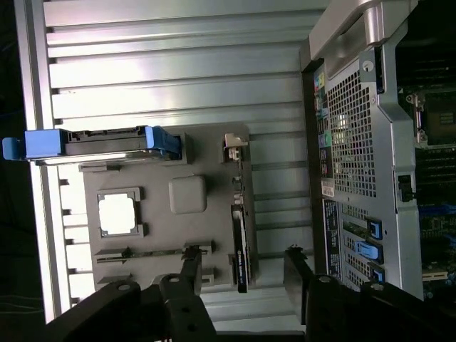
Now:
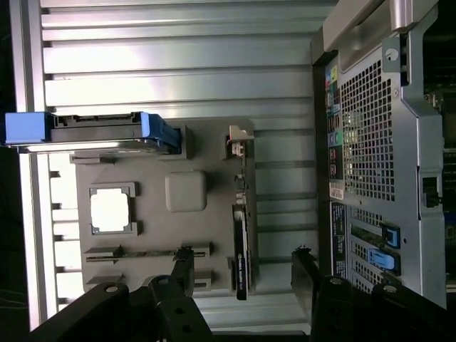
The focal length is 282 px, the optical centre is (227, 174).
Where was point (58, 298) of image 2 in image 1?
[71, 298]
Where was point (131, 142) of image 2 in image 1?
[137, 152]
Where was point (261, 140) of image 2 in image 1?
[257, 143]
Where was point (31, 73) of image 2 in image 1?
[39, 89]
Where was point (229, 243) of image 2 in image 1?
[229, 241]
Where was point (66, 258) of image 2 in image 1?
[77, 260]
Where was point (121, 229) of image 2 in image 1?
[128, 231]
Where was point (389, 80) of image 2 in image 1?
[367, 88]
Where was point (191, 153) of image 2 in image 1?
[191, 158]
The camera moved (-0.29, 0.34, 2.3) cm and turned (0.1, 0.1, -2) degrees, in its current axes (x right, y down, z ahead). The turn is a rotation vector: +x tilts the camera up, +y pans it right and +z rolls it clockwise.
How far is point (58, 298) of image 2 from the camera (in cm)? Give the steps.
Match in image 1: (71, 298)
Lens distortion: small
Corrected for the turn = (71, 298) rotated by (-0.1, -0.1, 2) degrees = (66, 293)
Shift in x = 66 - 58 = 8 px, too small to triangulate
Depth by eye ≈ 35.2 cm
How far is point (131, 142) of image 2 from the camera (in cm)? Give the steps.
Match in image 1: (137, 152)
Lens distortion: small
Corrected for the turn = (137, 152) rotated by (-0.1, -0.1, 2) degrees = (137, 149)
Shift in y = 149 - 142 = 7 px, too small to triangulate
Depth by eye ≈ 19.4 cm
